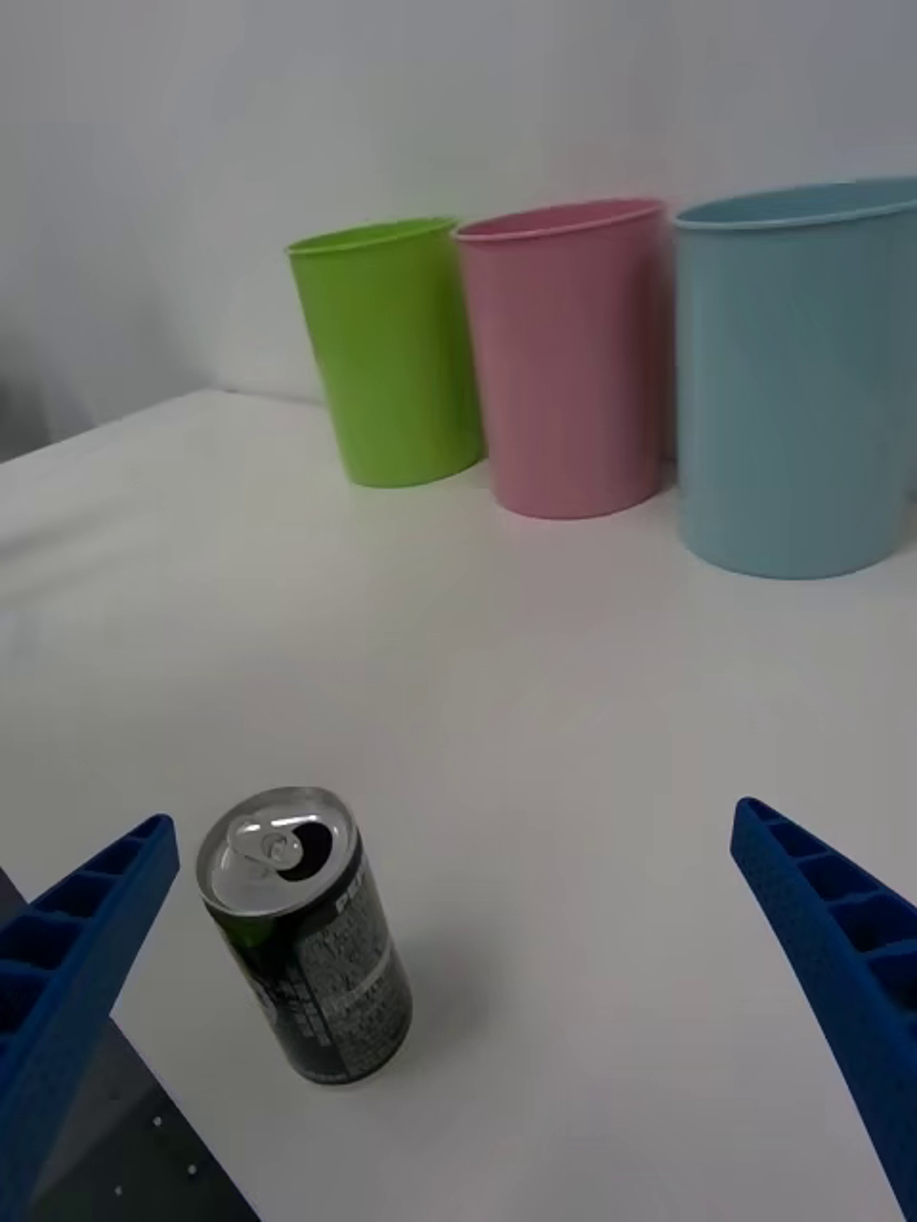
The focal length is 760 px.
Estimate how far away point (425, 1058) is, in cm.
27.7
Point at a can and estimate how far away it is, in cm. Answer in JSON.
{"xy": [308, 936], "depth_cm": 23.1}
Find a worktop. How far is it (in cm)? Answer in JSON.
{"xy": [480, 631], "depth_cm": 51.0}
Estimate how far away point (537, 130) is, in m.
0.628
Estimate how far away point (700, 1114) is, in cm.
24.9
